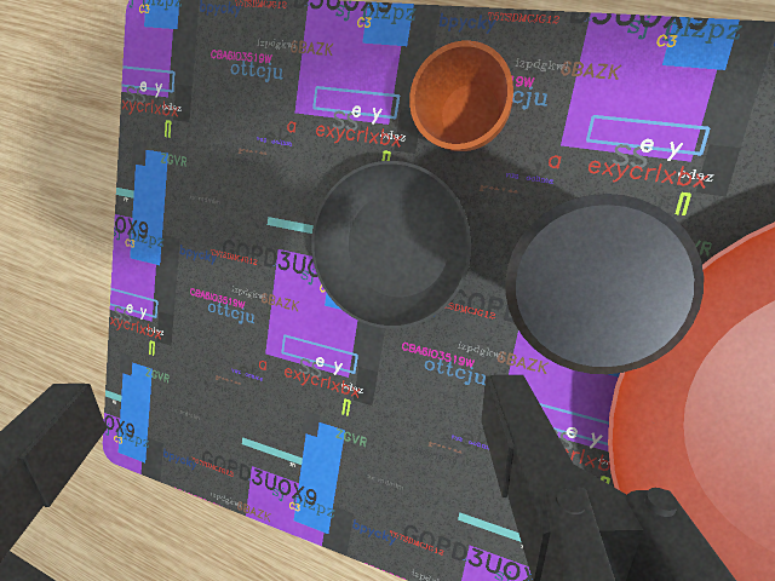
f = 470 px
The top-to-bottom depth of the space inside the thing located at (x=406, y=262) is 2 centimeters.
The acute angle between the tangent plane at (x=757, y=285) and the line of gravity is 64°.
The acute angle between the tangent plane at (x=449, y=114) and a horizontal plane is 1°.
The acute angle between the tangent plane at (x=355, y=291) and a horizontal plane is 43°.
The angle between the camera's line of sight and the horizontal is 71°.
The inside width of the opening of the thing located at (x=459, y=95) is 5 centimeters.
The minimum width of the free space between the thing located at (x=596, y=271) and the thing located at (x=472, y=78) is 5 centimeters.
